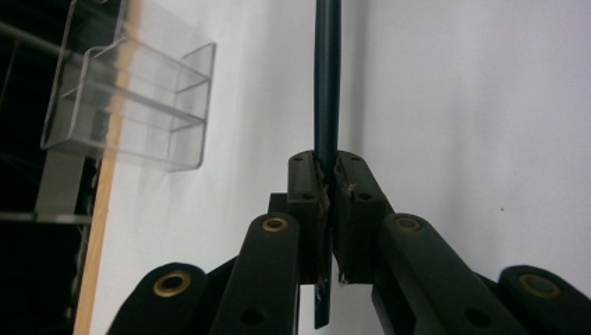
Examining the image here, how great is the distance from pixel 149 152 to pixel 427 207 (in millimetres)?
201

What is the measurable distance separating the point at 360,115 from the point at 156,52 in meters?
0.173

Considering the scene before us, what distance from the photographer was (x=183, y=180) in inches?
11.16

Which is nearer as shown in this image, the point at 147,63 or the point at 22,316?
the point at 147,63

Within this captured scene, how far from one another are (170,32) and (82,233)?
2.081 metres

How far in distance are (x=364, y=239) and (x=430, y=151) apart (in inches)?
4.10

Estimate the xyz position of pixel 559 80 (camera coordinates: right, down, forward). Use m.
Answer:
(0.115, -0.038, 0.131)

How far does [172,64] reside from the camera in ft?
0.834

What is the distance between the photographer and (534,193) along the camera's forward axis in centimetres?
12.9

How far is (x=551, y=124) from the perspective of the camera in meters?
0.130

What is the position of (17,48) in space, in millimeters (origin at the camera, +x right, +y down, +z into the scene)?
(-1398, -602, 1514)

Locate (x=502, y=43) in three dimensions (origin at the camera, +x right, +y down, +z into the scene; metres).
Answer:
(0.101, -0.060, 0.146)

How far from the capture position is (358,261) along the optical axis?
74mm

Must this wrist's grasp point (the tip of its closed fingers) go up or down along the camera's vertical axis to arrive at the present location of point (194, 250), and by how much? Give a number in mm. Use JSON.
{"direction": "down", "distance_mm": 63}

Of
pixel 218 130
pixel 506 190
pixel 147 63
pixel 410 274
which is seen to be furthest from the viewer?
pixel 218 130

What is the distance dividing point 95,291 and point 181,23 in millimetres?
355

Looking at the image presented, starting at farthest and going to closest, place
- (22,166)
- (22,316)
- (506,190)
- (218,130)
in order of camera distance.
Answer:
(22,316) → (22,166) → (218,130) → (506,190)

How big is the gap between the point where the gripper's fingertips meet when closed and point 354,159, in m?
0.026

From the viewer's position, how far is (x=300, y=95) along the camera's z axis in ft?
0.710

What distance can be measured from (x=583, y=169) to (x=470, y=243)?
52 mm

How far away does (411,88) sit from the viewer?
6.65 inches

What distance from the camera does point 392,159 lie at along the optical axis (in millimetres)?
169

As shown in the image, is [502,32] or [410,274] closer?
[410,274]

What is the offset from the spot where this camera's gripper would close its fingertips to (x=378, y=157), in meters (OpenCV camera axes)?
(0.038, -0.014, 0.060)

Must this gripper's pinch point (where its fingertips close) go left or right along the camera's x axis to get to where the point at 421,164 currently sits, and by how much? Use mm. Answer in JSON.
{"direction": "right", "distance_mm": 57}

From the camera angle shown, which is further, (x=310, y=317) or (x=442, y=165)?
(x=310, y=317)

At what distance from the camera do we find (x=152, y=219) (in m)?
0.304
